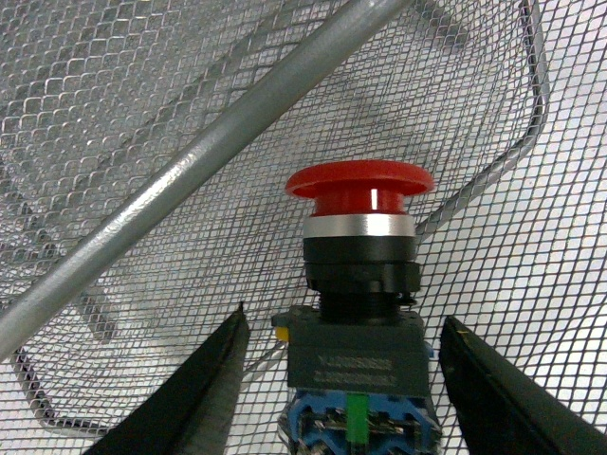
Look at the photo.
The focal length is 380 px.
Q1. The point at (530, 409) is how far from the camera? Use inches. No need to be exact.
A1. 3 inches

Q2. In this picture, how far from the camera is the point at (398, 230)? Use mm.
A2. 92 millimeters

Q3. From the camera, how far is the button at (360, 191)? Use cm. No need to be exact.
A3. 9 centimeters

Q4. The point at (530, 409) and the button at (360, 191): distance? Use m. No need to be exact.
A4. 0.06 meters

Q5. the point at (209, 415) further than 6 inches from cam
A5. No

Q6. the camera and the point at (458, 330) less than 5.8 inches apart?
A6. Yes

